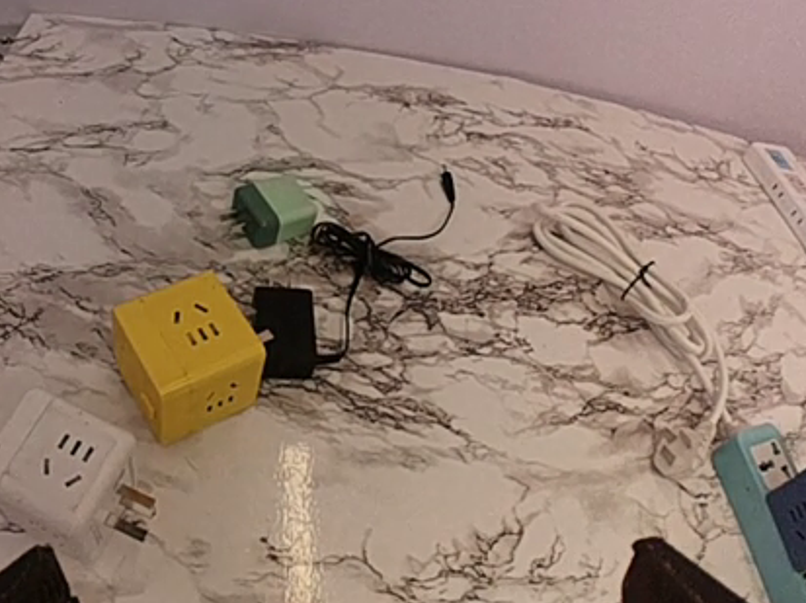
The answer for where the yellow cube socket is vertically in the image relative to the green adapter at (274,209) is down.
The gripper is, relative to the yellow cube socket in this image, on the right.
Decreasing the gripper's distance from the green adapter requires a lateral move to the left.
